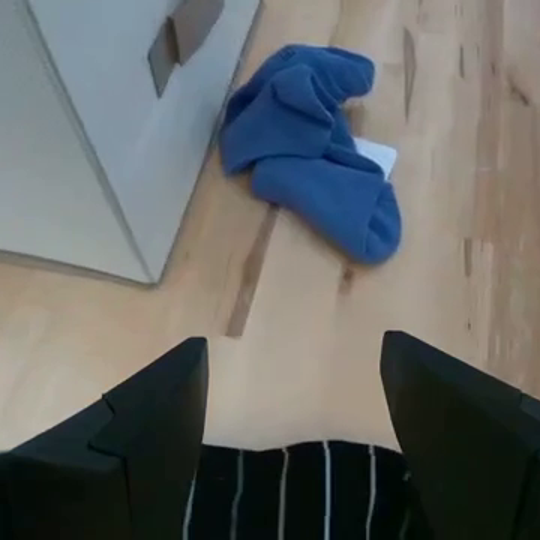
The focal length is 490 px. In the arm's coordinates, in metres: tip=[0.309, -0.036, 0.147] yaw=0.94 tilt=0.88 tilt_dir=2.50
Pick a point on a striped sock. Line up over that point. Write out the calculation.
Striped sock: at (296, 480)
Spot straight below the gripper: (272, 467)
Offset right in the image: about 0.011 m
Offset up in the image: about -0.007 m
Image right, in the arm's axes = (cos(yaw), sin(yaw)) = (cos(0.94), sin(0.94)) = (0.590, 0.808)
Image up, in the arm's axes = (-sin(yaw), cos(yaw)) = (-0.808, 0.590)
Move = offset right * image right + offset up * image up = 0.011 * (0.590, 0.808) + (-0.007) * (-0.808, 0.590) = (0.012, 0.005) m
Goal = tip + move = (0.309, -0.036) + (0.012, 0.005) = (0.321, -0.031) m
Length of the move = sqrt(0.012^2 + 0.005^2) = 0.013 m
Lined up before the move (within 0.02 m)? 0.013 < 0.02, so yes
